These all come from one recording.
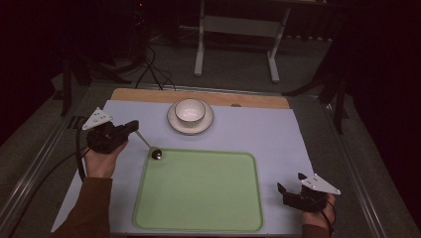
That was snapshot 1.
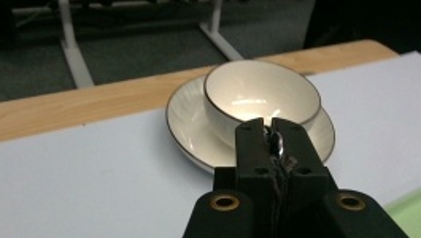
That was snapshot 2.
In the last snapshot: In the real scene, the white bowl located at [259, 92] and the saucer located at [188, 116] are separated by 8.3 centimetres, point to point.
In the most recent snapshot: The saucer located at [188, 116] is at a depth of 38.6 centimetres.
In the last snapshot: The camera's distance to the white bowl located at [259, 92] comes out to 37.7 centimetres.
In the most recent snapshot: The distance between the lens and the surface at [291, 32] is 217.3 centimetres.
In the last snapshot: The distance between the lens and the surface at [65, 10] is 156.7 centimetres.
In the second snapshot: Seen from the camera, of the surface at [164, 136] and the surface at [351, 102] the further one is the surface at [351, 102].
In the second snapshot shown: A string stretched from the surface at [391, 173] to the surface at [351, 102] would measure 13.4 centimetres.
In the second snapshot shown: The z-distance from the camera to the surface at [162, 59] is 176.0 centimetres.
